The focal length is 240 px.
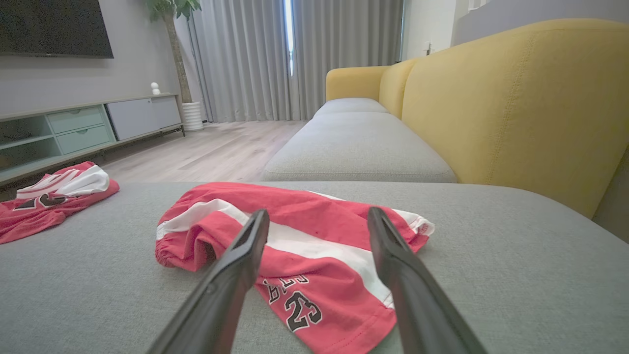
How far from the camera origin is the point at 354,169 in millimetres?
661

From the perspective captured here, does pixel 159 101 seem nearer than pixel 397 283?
No

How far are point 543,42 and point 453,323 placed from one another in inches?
26.70

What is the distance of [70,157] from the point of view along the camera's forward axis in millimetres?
1703

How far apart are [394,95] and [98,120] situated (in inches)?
92.22

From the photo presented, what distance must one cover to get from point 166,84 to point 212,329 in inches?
151.24

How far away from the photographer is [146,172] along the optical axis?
70.52 inches

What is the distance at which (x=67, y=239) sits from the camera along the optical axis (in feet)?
1.08

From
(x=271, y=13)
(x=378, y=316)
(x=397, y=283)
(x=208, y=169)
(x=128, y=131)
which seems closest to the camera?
(x=397, y=283)

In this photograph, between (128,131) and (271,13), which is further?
(271,13)

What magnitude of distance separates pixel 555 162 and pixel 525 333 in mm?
532

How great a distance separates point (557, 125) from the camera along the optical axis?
1.611 feet

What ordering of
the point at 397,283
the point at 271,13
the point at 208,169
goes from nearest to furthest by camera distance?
the point at 397,283
the point at 208,169
the point at 271,13

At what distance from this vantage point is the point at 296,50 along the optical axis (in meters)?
3.38

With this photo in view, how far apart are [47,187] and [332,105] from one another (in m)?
1.95

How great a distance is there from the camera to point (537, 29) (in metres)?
0.47

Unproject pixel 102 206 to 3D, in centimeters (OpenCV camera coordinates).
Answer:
(-38.1, 1.8, 42.5)

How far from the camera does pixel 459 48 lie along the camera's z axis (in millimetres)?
815

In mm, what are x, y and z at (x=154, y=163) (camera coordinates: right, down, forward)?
(-1335, -273, 1993)

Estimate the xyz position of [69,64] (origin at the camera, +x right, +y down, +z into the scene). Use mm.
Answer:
(-2107, -1138, 1952)

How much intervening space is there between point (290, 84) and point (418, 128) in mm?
2922

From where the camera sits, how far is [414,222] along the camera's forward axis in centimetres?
27.8

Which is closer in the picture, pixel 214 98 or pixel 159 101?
pixel 159 101
